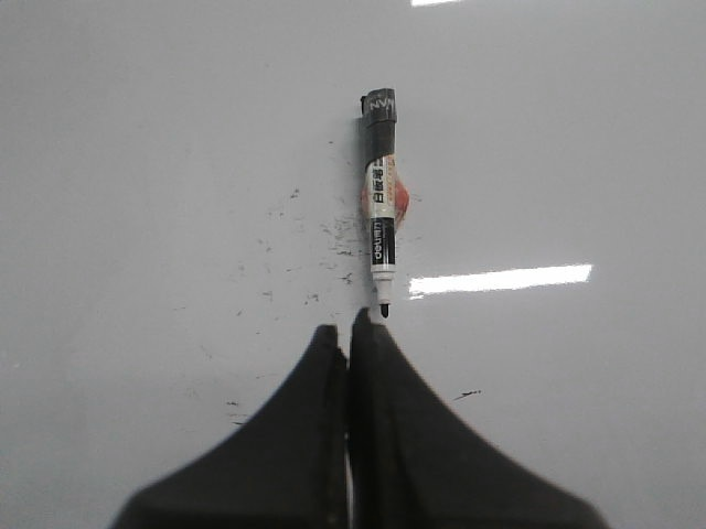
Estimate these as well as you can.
viewer distance to the whiteboard seen at x=134, y=165	35.5 cm
distance camera to the spot at x=313, y=24	36.5 cm
the marker seen at x=381, y=211 depth from viewpoint	32.0 cm
the spot at x=97, y=90 distance from viewpoint	36.3 cm
the spot at x=381, y=319 distance to camera	33.6 cm
